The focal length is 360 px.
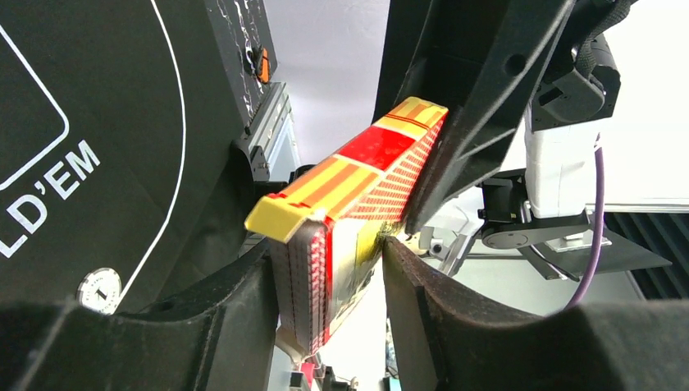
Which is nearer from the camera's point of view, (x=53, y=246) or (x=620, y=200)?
(x=53, y=246)

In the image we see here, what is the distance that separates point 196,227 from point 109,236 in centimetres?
12.9

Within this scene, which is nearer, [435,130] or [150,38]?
[435,130]

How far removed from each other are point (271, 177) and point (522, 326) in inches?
24.55

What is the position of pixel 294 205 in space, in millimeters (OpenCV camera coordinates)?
(-14, 3, 97)

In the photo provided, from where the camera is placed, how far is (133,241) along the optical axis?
0.983ft

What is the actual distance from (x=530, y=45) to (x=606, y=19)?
12.8 cm

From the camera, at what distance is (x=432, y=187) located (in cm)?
15.0

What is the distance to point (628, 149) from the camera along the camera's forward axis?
744 mm

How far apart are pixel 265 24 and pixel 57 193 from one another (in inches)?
19.27

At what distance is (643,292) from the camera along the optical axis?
2.787m

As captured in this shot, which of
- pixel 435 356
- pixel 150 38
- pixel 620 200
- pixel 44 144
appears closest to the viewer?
pixel 435 356

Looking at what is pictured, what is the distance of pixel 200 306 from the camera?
73mm

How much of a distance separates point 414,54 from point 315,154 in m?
0.686

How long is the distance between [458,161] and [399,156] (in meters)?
0.048

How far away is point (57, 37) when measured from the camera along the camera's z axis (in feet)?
0.754

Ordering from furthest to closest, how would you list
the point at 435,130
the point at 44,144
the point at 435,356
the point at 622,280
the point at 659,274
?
the point at 622,280 → the point at 659,274 → the point at 44,144 → the point at 435,130 → the point at 435,356

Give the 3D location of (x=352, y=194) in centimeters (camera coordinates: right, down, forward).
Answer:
(0.2, 0.0, 10.5)

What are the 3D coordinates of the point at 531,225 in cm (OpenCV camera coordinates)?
(23.2, 3.7, 44.0)

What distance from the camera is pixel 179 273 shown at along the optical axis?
1.206ft

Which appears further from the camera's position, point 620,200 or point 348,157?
point 620,200

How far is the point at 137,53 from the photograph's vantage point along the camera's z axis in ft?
0.998

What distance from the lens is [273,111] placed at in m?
0.657
